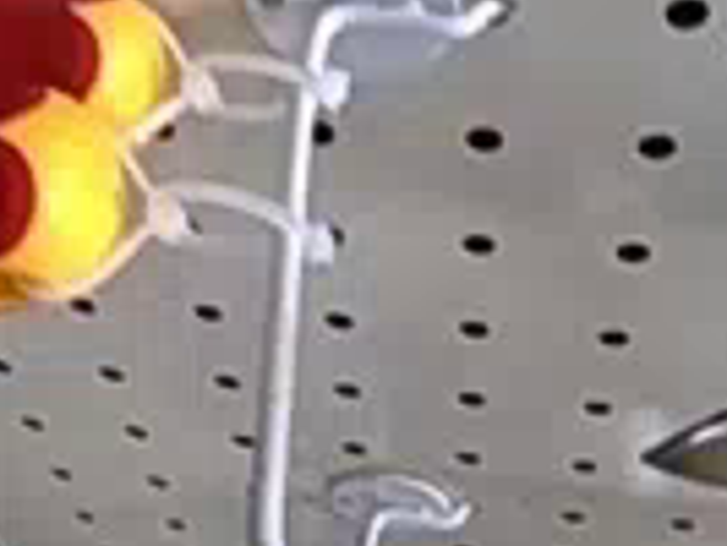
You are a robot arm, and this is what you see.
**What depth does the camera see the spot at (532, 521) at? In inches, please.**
approximately 12.8 in

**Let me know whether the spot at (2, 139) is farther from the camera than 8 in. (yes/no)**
no

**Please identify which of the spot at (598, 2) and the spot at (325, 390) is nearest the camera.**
the spot at (598, 2)

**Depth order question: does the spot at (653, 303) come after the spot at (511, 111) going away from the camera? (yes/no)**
yes

